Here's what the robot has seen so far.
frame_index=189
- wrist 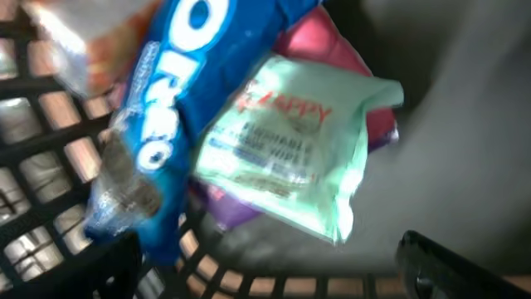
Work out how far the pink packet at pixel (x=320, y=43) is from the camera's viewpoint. 113 millimetres
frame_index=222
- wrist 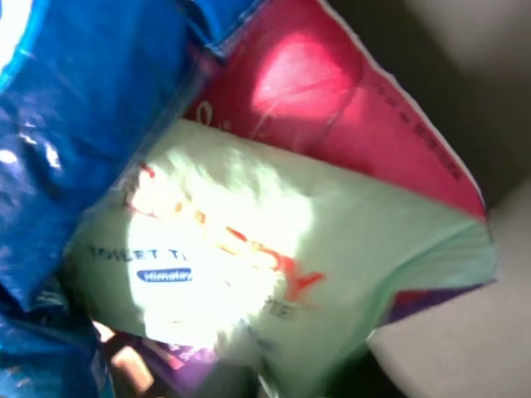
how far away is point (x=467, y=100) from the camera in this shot 114 millimetres
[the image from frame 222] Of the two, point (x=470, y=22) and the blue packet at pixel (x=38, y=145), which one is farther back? point (x=470, y=22)
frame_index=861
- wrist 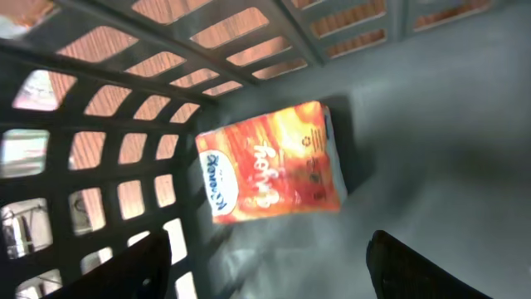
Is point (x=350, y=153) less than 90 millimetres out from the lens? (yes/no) no
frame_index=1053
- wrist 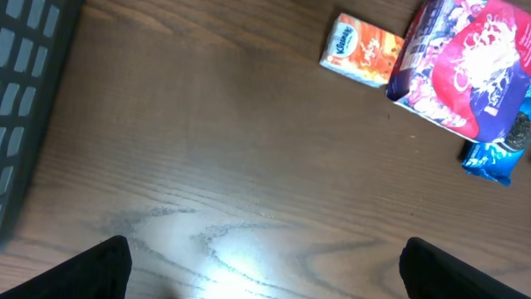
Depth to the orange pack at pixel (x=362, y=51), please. 295 millimetres
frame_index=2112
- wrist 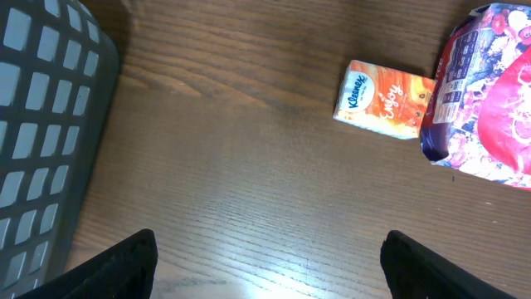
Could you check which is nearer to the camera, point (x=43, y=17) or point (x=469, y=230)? point (x=43, y=17)
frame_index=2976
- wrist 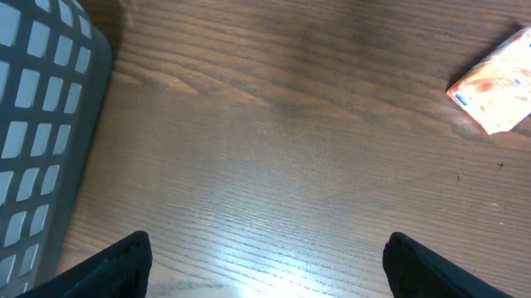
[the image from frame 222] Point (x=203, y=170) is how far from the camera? 86 millimetres
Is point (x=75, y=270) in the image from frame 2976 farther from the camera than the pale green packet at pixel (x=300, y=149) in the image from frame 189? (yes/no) no
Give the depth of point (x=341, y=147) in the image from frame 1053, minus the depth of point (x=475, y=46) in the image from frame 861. 209 millimetres
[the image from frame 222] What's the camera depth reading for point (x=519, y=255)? 124 millimetres
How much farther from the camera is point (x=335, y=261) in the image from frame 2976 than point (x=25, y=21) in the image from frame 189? 137 millimetres
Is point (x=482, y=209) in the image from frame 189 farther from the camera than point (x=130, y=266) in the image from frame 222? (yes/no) yes
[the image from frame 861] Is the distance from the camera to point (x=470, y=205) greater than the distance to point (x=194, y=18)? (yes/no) yes
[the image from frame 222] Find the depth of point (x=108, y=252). 95 millimetres
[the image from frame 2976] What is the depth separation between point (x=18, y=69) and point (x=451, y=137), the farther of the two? 74 millimetres
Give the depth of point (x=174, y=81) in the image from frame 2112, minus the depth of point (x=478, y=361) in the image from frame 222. 141 millimetres
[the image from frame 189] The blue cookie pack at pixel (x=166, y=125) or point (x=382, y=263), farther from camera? point (x=382, y=263)
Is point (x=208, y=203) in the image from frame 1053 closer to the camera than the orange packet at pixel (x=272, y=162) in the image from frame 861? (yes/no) no
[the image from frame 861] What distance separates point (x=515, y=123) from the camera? 119 millimetres
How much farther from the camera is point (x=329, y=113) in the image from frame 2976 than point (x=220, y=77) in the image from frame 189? 164 millimetres
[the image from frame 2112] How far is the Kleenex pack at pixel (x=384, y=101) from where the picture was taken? 230 millimetres
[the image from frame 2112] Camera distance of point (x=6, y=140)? 176 millimetres
